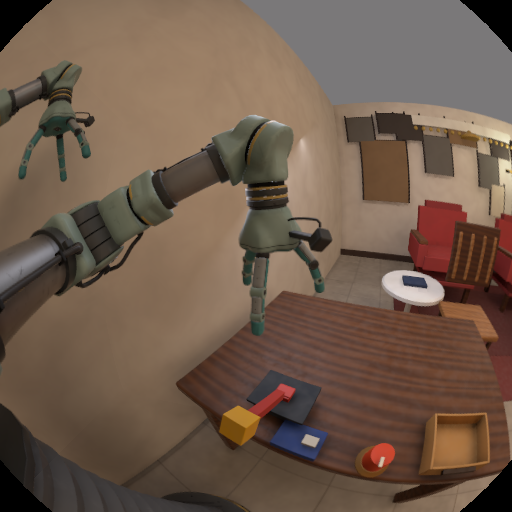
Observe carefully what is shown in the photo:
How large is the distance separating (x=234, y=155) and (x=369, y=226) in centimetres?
425.8

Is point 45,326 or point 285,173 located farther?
point 45,326

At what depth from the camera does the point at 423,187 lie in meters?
2.74

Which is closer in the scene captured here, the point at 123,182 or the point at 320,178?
the point at 123,182

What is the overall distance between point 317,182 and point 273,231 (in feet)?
7.80

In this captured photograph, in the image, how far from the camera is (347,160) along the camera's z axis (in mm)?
3497

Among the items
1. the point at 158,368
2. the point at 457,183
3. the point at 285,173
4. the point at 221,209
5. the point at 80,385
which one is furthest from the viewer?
the point at 457,183

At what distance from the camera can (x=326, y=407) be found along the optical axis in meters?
0.45

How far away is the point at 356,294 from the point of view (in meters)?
2.47

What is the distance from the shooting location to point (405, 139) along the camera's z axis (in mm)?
2555

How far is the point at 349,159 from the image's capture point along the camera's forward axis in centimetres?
346.5

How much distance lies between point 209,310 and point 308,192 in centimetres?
166.7

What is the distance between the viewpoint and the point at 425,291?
4.358 feet

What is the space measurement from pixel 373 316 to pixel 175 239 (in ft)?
3.34

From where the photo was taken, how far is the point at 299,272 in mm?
2043

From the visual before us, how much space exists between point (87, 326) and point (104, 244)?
0.56m

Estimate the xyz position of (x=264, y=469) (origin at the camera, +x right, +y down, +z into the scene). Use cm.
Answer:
(4.9, 122.8, 65.0)

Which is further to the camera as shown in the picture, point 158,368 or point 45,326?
point 158,368

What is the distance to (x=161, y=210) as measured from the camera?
0.754 ft

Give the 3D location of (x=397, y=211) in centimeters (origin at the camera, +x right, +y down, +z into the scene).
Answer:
(288.1, -90.6, 322.4)

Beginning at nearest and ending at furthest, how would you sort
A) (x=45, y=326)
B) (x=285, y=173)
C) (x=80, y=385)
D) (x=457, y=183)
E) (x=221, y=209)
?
1. (x=285, y=173)
2. (x=45, y=326)
3. (x=80, y=385)
4. (x=221, y=209)
5. (x=457, y=183)

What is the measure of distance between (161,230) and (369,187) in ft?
12.88

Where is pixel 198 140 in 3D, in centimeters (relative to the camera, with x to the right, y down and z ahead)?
(-27.4, -54.9, 79.9)
